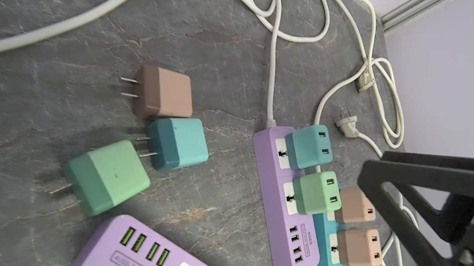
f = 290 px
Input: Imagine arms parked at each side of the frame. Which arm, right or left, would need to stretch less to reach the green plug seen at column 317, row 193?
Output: right
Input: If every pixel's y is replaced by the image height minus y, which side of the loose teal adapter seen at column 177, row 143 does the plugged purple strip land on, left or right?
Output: right
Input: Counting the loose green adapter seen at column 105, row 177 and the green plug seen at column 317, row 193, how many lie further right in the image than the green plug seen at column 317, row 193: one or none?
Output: none
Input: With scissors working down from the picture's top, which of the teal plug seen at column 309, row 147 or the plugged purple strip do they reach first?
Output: the teal plug
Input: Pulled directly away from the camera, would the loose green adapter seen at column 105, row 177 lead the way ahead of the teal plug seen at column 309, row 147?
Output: no
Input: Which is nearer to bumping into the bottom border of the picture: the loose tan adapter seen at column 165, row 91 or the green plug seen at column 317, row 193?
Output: the green plug
